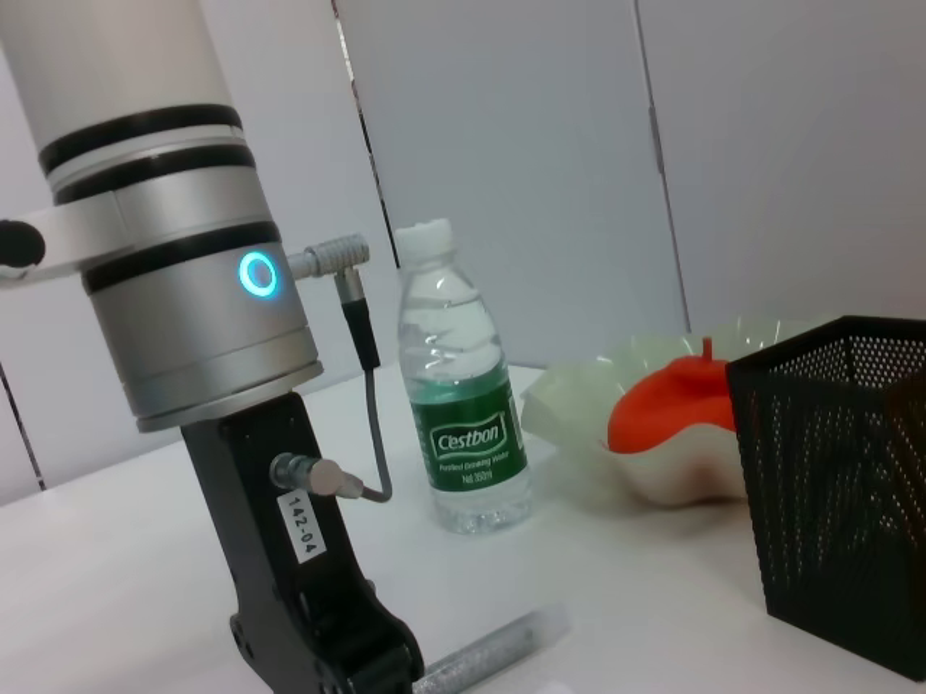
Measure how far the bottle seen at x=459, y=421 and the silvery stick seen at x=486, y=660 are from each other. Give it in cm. 14.8 cm
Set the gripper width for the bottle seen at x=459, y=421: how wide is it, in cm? I'd say 5.9 cm.
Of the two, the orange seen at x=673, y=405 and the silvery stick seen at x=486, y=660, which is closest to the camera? The silvery stick sits closer.
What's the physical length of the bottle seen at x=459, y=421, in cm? It measures roughly 17.8 cm.
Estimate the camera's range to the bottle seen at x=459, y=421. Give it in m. Approximately 0.484 m.
